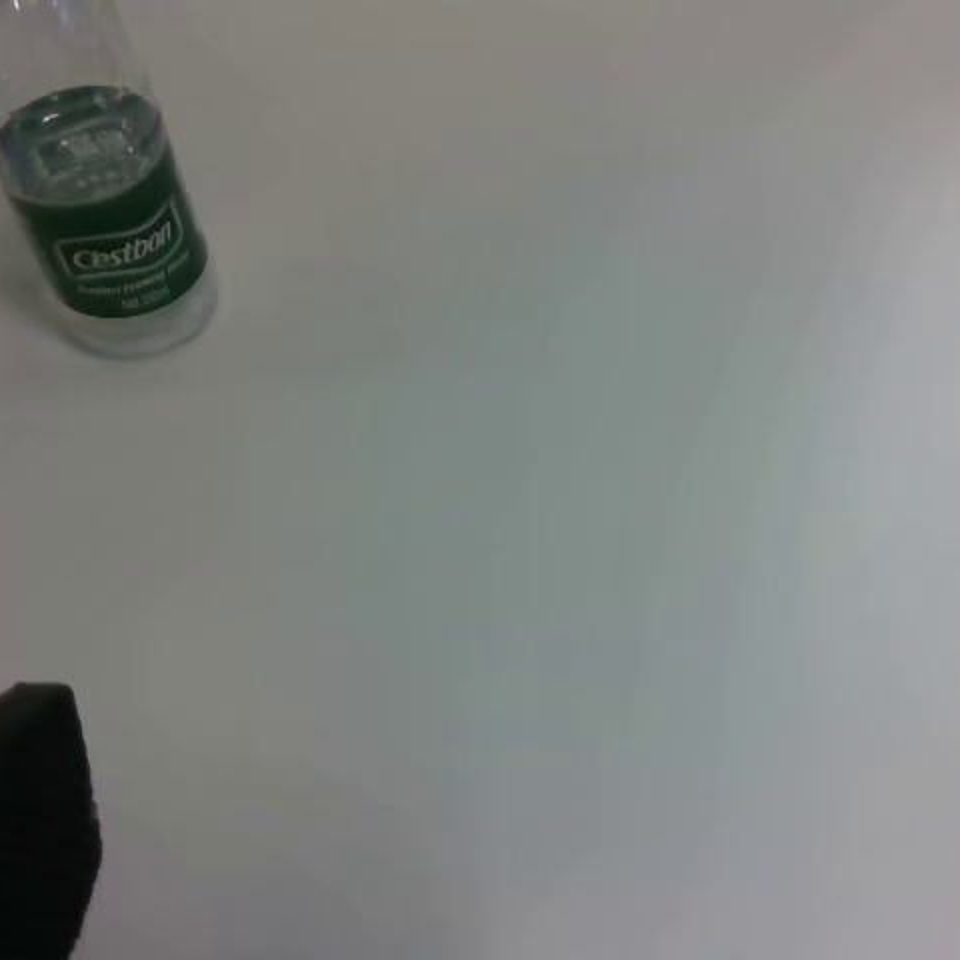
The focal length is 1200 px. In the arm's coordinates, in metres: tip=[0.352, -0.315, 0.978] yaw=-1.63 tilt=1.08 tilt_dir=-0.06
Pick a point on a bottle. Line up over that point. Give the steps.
Bottle: at (101, 225)
Going straight down, the gripper lands: below the image
Gap right in the image ≈ -0.141 m
Gap up in the image ≈ 0.240 m
Image right, in the arm's axes = (cos(yaw), sin(yaw)) = (cos(-1.63), sin(-1.63)) = (-0.059, -0.998)
Image up, in the arm's axes = (-sin(yaw), cos(yaw)) = (0.998, -0.059)
Move = gap right · image right + gap up · image up = -0.141 · (-0.059, -0.998) + 0.240 · (0.998, -0.059) = (0.248, 0.127) m
Goal = tip + move = (0.352, -0.315) + (0.248, 0.127) = (0.600, -0.188) m
Length of the move = √(0.248² + 0.127²) = 0.279 m
Lined up to begin with (within 0.02 m)? 0.279 ≥ 0.02, so no
